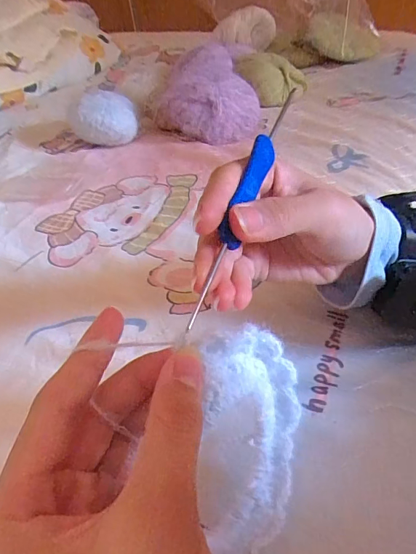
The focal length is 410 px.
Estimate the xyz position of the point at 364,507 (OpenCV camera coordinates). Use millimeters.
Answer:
(74, 109, 192)

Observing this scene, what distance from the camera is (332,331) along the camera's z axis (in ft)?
0.860

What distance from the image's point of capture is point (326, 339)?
10.19 inches

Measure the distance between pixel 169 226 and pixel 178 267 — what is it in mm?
62

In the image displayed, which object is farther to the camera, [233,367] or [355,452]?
[355,452]

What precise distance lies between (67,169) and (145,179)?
93 mm

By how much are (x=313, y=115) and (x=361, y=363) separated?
400 mm

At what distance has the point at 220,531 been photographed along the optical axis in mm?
164

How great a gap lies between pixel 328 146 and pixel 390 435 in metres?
0.333

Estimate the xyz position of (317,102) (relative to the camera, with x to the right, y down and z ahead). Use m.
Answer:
(0.155, -0.247, 0.574)

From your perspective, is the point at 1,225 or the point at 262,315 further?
the point at 1,225

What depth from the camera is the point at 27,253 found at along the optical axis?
1.253 feet

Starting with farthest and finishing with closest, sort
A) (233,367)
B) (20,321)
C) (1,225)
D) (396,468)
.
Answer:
(1,225)
(20,321)
(396,468)
(233,367)

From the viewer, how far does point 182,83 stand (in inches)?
20.65

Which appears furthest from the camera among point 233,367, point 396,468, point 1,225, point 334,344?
point 1,225

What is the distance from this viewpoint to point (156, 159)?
0.510 m

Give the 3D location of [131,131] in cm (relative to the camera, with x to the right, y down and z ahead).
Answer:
(-10.2, -19.2, 53.7)

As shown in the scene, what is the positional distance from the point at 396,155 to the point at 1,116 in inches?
25.10

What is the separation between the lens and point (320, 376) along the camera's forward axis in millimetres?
236

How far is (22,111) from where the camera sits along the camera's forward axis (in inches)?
27.74

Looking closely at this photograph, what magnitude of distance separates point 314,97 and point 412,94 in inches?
5.02

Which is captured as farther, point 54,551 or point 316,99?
point 316,99

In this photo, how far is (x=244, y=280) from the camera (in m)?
0.186
